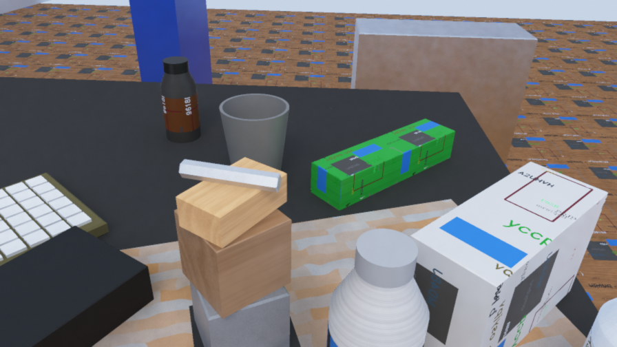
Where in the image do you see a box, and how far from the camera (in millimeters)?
(380,162), 520 millimeters

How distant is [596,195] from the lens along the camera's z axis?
1.172ft

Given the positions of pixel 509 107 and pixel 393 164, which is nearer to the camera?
pixel 393 164

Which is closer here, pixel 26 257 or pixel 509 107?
pixel 26 257

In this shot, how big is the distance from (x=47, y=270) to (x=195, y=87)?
0.308 meters

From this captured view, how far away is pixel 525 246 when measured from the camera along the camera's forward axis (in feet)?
0.998

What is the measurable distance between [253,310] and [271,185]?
0.230ft

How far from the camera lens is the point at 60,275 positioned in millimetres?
361

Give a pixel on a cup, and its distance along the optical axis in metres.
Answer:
(257, 132), 0.489 metres

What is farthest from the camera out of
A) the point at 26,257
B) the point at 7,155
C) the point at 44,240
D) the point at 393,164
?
the point at 7,155

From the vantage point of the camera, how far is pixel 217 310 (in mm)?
243

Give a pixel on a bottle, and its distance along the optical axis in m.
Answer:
[379, 296], 0.239 m

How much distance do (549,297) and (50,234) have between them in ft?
1.367

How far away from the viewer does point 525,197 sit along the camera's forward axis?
1.154ft

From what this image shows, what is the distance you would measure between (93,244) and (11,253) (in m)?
0.080

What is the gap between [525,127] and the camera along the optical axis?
96.07 inches

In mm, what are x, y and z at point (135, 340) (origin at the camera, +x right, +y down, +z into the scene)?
(-125, 120, 356)

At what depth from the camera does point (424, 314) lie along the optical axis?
0.252 m

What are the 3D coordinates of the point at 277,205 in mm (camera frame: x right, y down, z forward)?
(-16, 16, 248)

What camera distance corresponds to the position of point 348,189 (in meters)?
0.501
